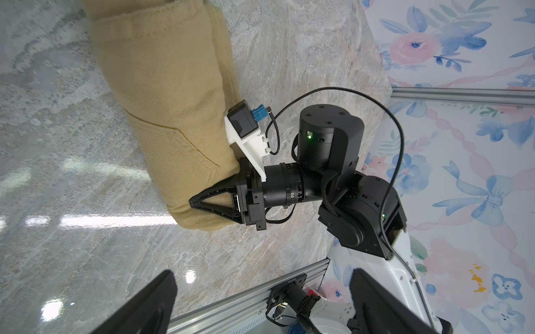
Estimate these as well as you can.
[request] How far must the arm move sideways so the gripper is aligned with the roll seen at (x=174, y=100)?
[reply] left by 7.4 cm
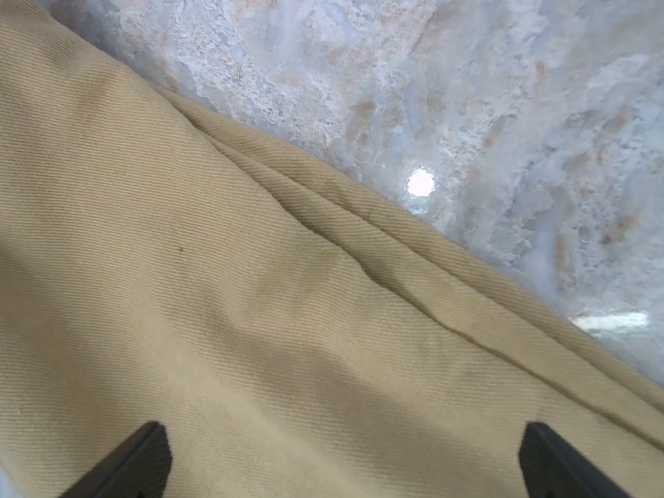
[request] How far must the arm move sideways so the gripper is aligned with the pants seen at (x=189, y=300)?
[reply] left by 7.2 cm
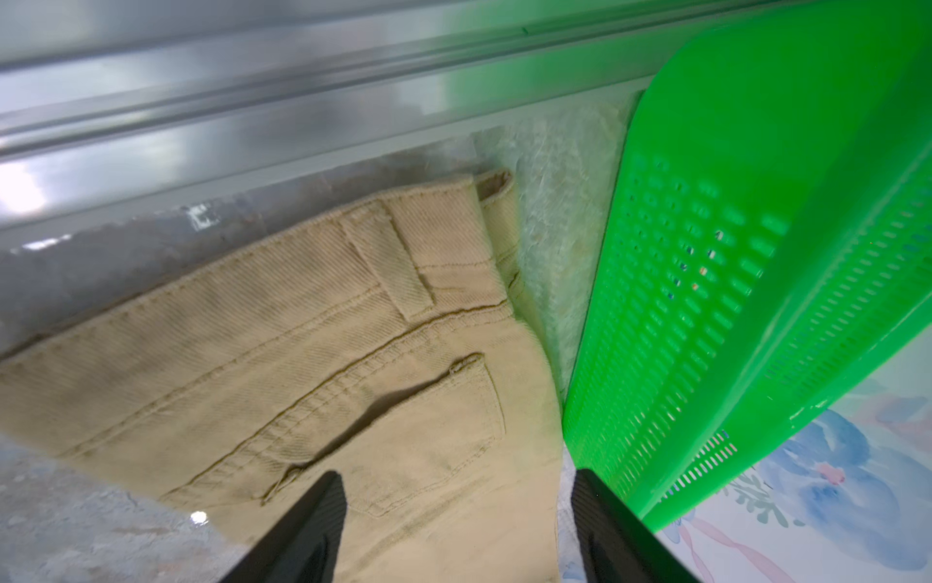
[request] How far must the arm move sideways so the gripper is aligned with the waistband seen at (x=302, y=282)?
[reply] left by 5.8 cm
